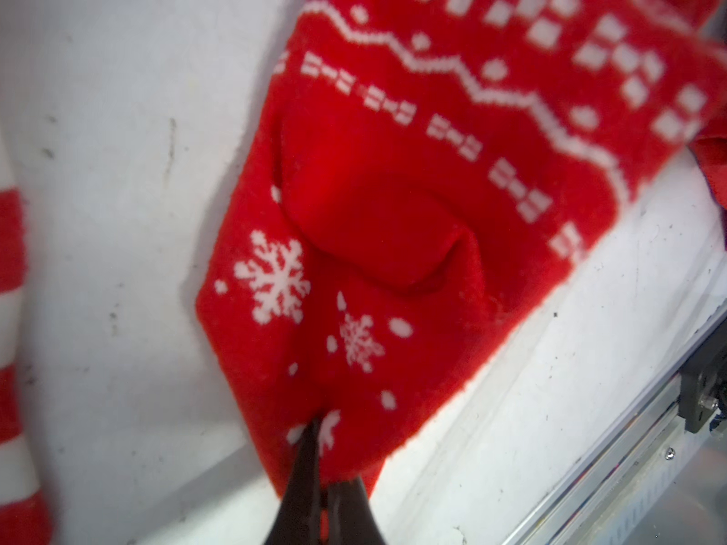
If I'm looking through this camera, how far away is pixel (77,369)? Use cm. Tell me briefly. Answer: Around 6.4 cm.
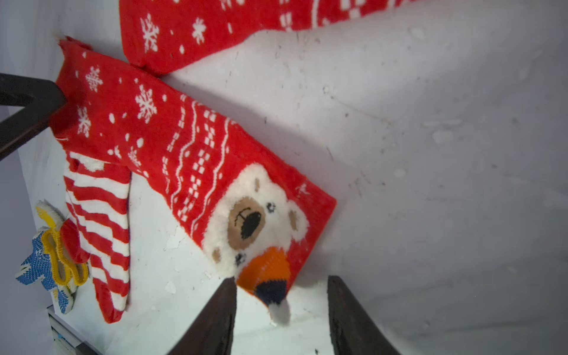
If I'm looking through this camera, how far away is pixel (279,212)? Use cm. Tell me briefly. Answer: Around 9.7 cm.
